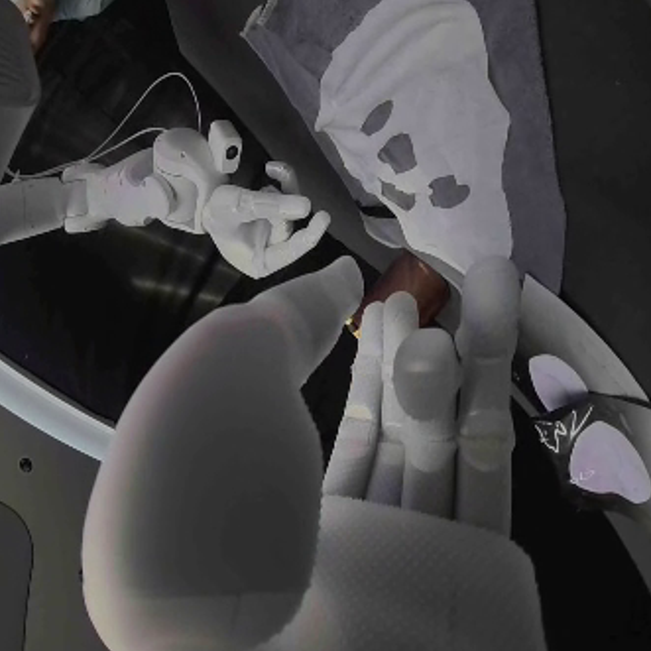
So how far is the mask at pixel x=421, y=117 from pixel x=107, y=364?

156.1 cm

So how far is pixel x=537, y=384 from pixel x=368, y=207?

27.0 cm

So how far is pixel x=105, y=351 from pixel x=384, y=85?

150.0 cm

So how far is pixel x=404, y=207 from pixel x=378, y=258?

29.1 cm

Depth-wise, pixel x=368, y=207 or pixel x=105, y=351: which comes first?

Pixel x=368, y=207

